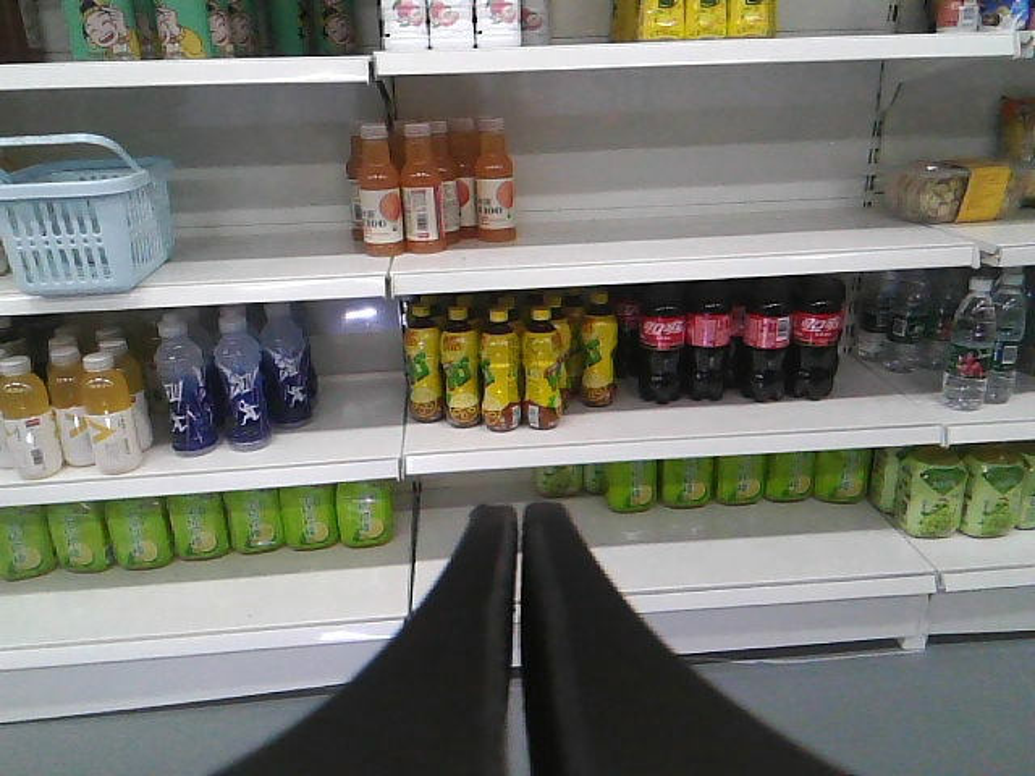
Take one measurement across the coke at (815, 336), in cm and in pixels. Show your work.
True size ≈ 7.7 cm
Opposite edges: (793, 334), (838, 339)
Size in pixels = sqrt((838 - 793)^2 + (339 - 334)^2) = 45 px
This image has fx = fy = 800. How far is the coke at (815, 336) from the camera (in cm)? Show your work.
Depth = focal length * true size / size in pixels = 800 * 7.7 / 45 = 136.9 cm
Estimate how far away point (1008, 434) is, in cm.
132.2
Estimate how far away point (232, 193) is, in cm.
142.3
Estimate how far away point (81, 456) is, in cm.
124.0
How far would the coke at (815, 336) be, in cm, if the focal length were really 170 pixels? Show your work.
Depth = focal length * true size / size in pixels = 170 * 7.7 / 45 = 29.1 cm
